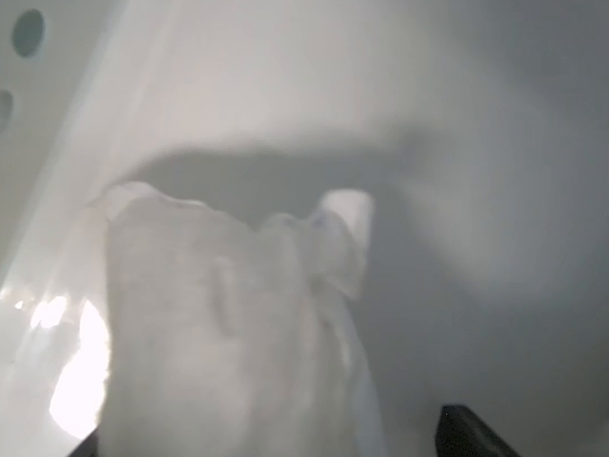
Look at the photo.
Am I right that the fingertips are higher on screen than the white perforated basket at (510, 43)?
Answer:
no
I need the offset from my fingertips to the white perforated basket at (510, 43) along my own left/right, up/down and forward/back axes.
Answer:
right by 0.054 meters, up by 0.081 meters, forward by 0.034 meters
